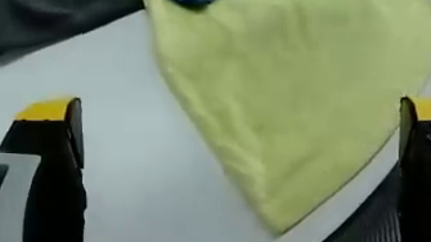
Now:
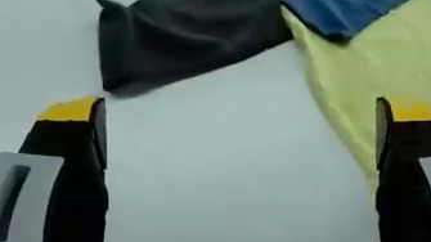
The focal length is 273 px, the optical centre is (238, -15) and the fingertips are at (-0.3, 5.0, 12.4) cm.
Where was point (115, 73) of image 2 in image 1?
out of view
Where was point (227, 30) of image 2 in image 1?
[82, 2]
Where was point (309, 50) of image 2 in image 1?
[155, 17]
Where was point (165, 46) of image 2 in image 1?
[30, 21]
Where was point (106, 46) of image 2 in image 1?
out of view
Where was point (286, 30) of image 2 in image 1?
out of view
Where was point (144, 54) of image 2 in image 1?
[15, 28]
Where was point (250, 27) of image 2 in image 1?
out of view
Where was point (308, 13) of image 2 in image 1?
out of view
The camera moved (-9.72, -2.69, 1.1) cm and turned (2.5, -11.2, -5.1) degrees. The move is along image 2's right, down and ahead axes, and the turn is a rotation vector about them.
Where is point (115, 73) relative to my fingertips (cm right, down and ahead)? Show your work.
Match in image 1: out of view, so can't triangulate
Depth ≈ 20.2 cm
Right of the camera ≈ -10.2 cm
Down from the camera ≈ 7.3 cm
Offset = (right, down, depth) − fingertips = (-10.2, 7.3, 20.2) − (-0.3, 5.0, 12.4) = (-9.9, 2.3, 7.8) cm
Between the fingers? no
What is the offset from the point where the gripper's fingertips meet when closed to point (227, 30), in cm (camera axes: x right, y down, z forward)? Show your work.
Match in image 1: (82, 2)
Lens distortion: too large to triangulate
Depth ≈ 26.6 cm
Right of the camera = (x − centre x) × depth ÷ focal length = (227 − 238) × 26.6 ÷ 273 = -1.1 cm
Down from the camera = (y − centre y) × depth ÷ focal length = (30 − (-15)) × 26.6 ÷ 273 = 4.4 cm
Offset = (right, down, depth) − fingertips = (-1.1, 4.4, 26.6) − (-0.3, 5.0, 12.4) = (-0.8, -0.6, 14.2) cm
Between the fingers? no
